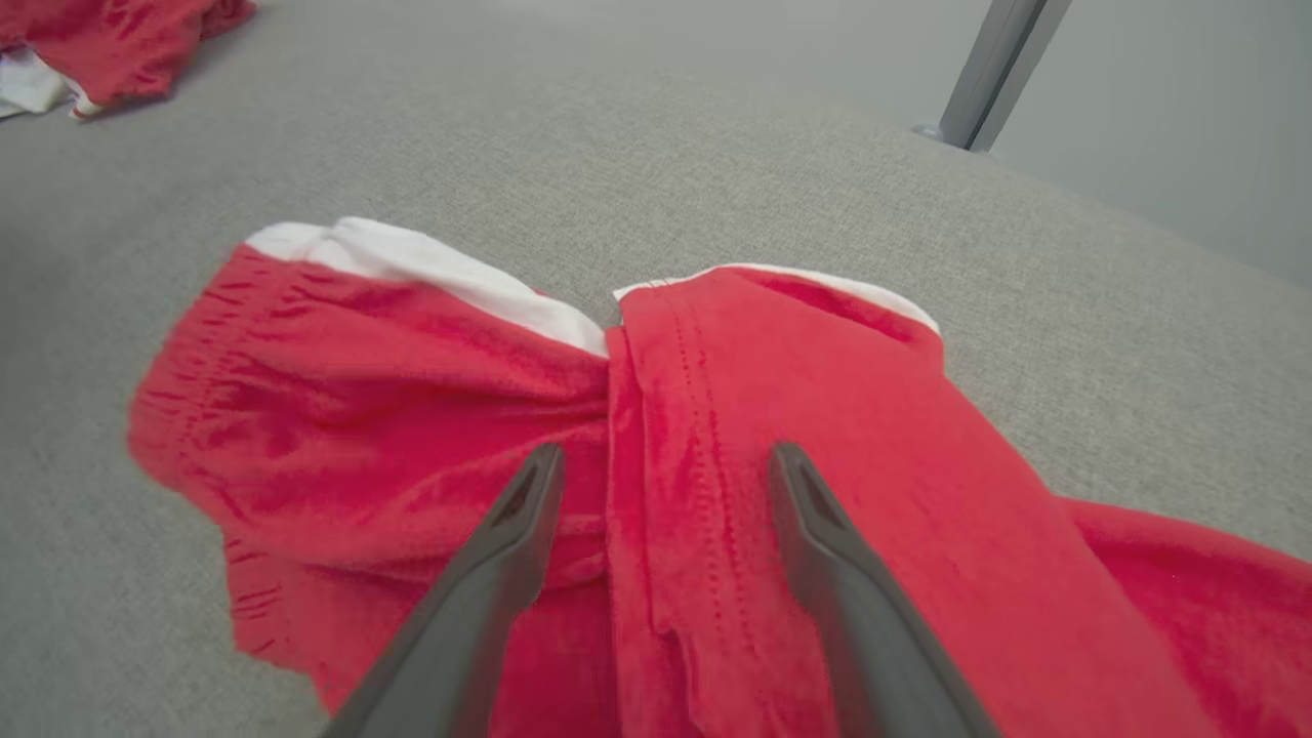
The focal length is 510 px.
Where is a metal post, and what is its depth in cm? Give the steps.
Pixel: (1018, 29)
Edge pixels: (970, 51), (1024, 84)
Span in the image = sqrt((1024 - 970)**2 + (84 - 51)**2) = 63 px
Real span ~ 6.0 cm
Distance from the camera = focal length * real span / span in the image = 510 * 6.0 / 63 = 48.6 cm
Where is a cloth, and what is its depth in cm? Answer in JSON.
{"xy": [366, 375], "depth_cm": 10.2}
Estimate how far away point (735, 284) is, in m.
0.15
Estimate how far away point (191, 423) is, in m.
0.10
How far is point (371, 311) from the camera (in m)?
0.11
